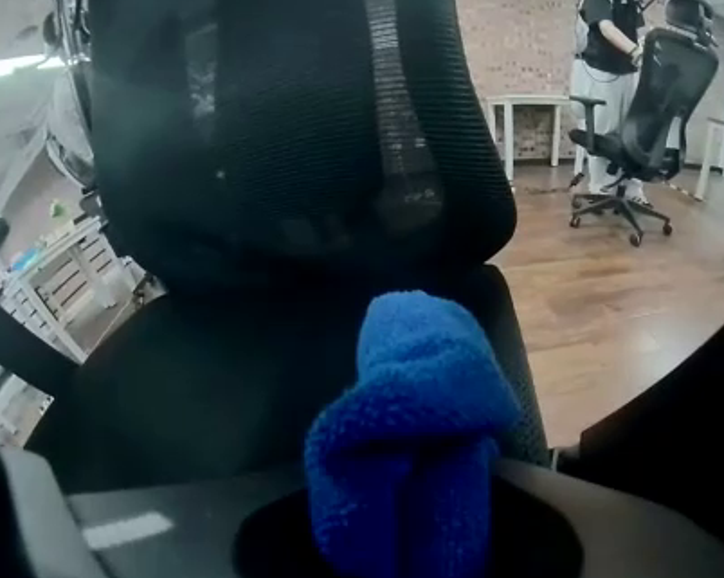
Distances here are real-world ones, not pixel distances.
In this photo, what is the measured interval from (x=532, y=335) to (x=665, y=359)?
1.527ft

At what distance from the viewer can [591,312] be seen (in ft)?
2.509

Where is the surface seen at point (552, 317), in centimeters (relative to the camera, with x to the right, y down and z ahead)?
(66.1, 9.3, 80.3)

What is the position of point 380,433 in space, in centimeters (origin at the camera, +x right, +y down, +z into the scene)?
(0.3, 3.2, 5.5)

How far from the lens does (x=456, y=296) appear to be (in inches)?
8.19

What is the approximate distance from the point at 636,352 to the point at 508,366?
89.2 centimetres

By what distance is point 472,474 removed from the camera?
55mm

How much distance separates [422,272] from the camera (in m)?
0.249

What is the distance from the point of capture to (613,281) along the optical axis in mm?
849

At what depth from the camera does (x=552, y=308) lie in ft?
2.742

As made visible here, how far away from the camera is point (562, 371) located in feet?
2.054

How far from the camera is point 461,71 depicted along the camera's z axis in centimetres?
14.7

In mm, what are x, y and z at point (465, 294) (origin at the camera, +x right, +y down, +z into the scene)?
(82, 4, 206)

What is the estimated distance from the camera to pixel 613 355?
1.974ft
